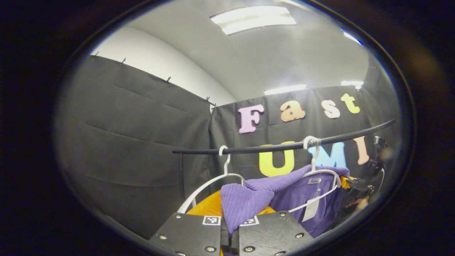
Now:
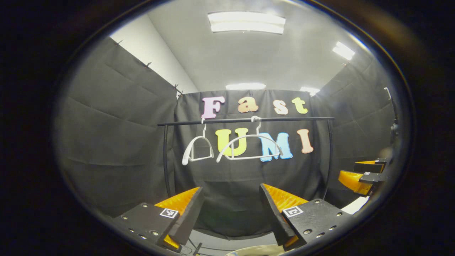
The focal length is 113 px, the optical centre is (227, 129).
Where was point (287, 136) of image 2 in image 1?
[343, 145]
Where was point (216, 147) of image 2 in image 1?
[258, 168]
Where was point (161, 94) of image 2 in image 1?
[191, 109]
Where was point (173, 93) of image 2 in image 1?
[206, 107]
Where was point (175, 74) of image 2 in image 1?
[205, 86]
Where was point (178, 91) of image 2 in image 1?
[211, 104]
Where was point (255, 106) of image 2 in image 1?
[301, 111]
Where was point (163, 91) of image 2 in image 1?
[192, 106]
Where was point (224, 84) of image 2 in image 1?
[263, 89]
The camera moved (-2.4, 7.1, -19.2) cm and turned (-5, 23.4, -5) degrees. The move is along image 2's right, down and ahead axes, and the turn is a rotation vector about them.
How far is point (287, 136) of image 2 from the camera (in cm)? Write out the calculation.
In image 1: (343, 145)
Lens distortion: too large to triangulate
Depth by eye: about 101.3 cm
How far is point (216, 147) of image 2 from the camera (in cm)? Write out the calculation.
In image 1: (258, 168)
Lens distortion: too large to triangulate
Depth by eye: about 107.1 cm
